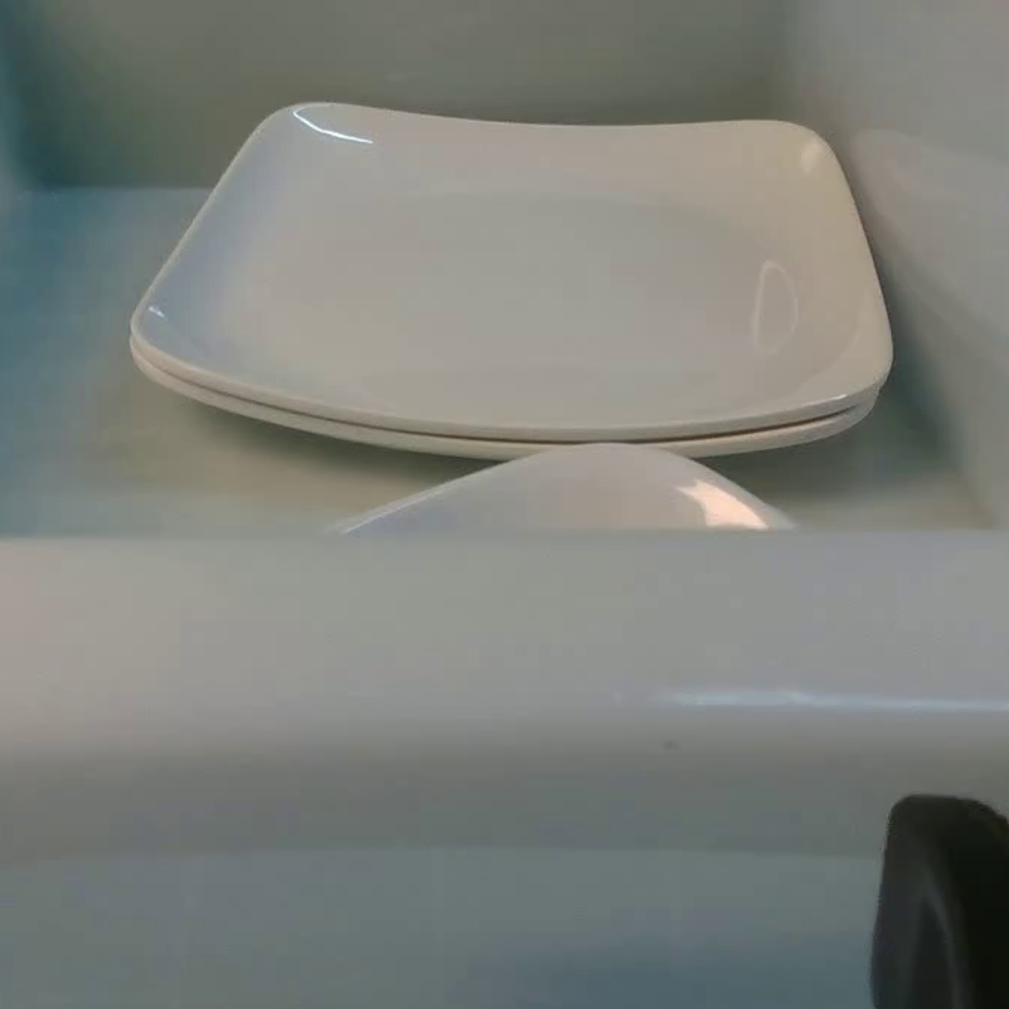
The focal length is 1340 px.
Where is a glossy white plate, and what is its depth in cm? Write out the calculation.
Pixel: (457, 278)
Edges: (167, 262), (878, 289)
Span in the image = √((878 − 167)² + (289 − 262)²) = 712 px
Real span ≈ 23.0 cm
Depth = focal length × real span / span in the image = 1340 × 23.0 / 712 = 43.3 cm
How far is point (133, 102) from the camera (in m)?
0.566
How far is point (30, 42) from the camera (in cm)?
55.1
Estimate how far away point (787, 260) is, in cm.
46.4
